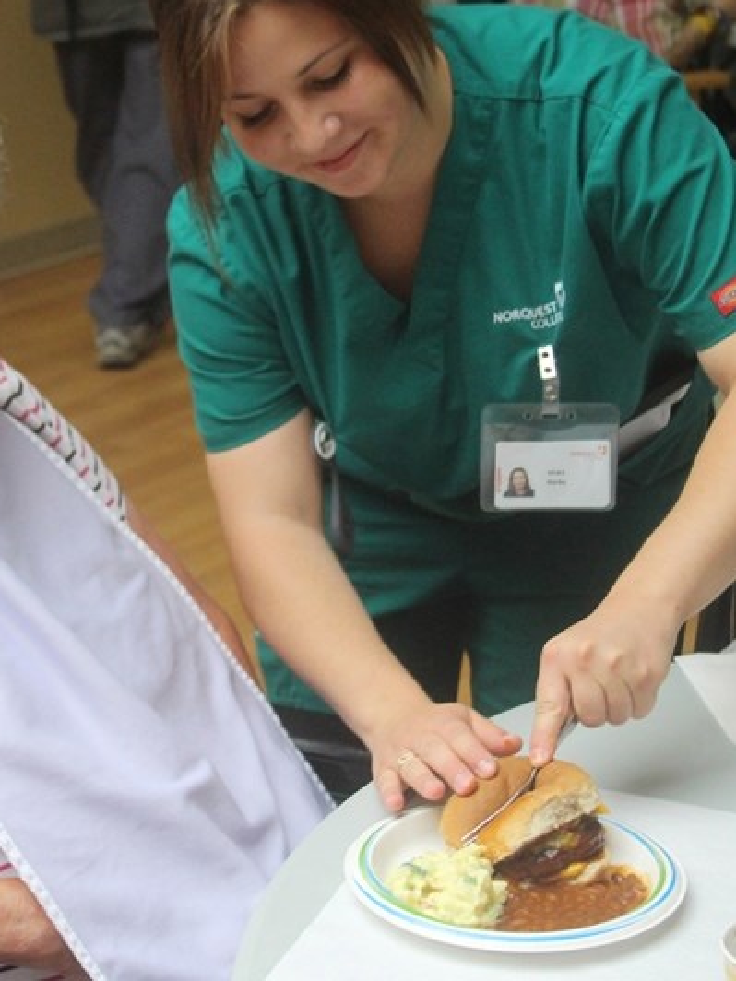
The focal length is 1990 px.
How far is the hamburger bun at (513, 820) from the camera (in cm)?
139.0
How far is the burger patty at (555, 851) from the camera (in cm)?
135.6
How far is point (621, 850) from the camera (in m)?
1.328
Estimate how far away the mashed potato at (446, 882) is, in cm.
131.5
